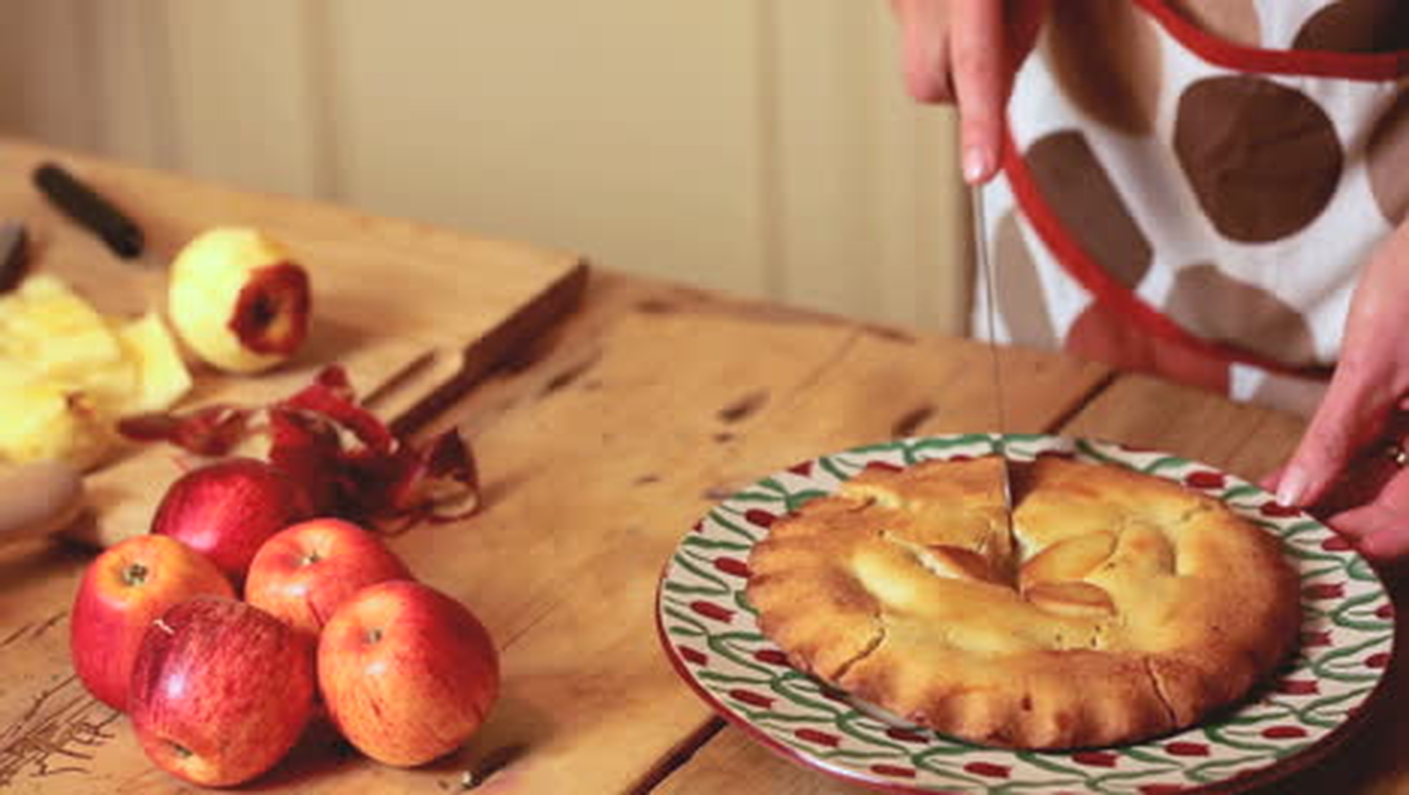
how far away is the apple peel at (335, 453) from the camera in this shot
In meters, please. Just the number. 1.42
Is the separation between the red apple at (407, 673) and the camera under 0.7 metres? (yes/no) no
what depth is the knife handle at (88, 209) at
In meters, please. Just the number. 1.70
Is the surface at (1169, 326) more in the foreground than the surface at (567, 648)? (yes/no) no
